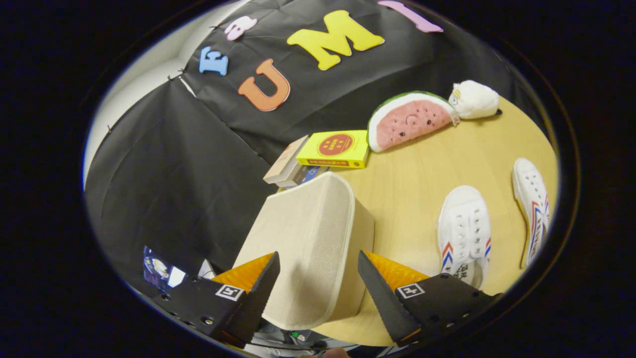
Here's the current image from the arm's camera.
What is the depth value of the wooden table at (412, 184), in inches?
approx. 13.3 inches
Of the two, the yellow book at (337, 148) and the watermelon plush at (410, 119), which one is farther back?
the yellow book
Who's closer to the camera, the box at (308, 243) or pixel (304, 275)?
pixel (304, 275)
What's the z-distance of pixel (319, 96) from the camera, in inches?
approx. 26.5 inches
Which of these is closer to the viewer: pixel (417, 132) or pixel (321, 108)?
pixel (417, 132)
